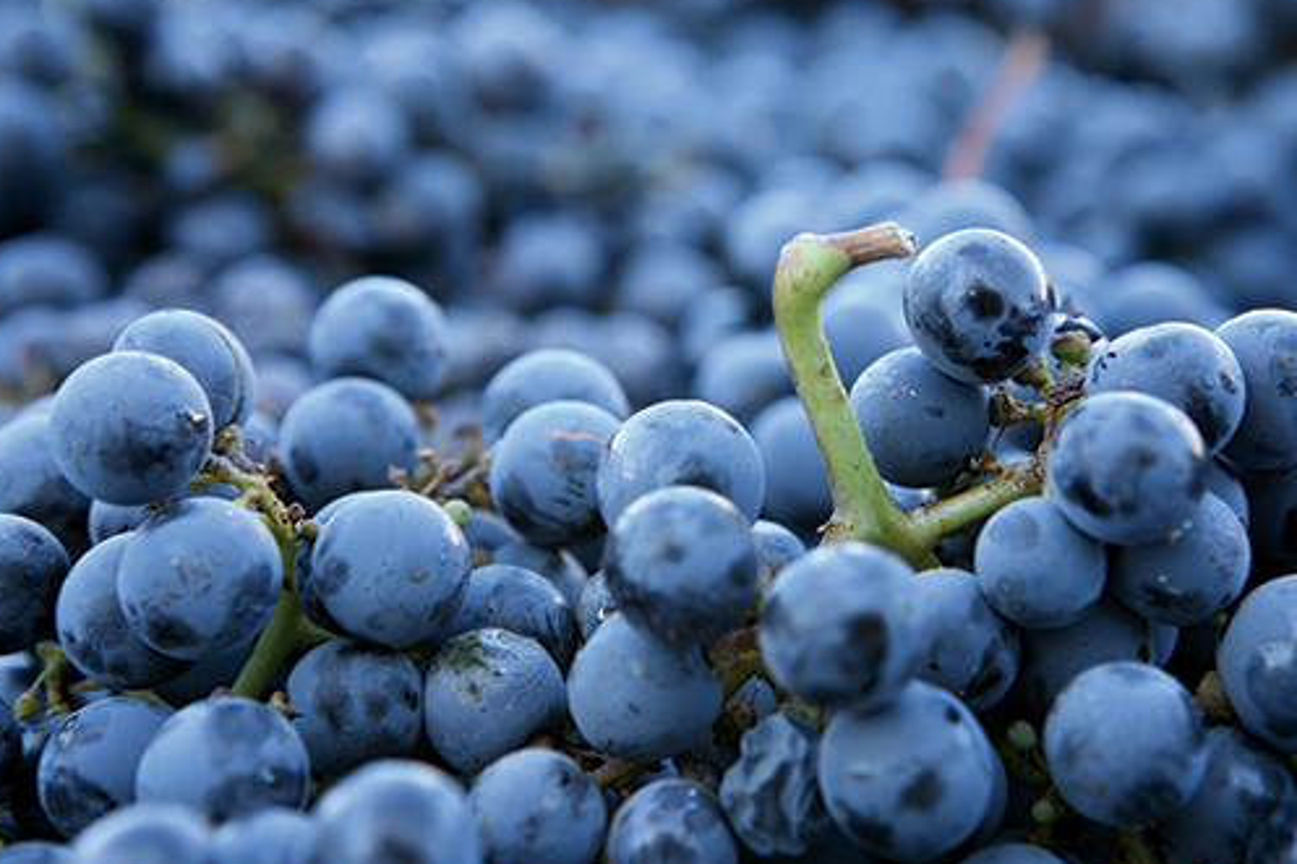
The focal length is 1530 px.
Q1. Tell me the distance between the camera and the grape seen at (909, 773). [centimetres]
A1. ~10.4cm

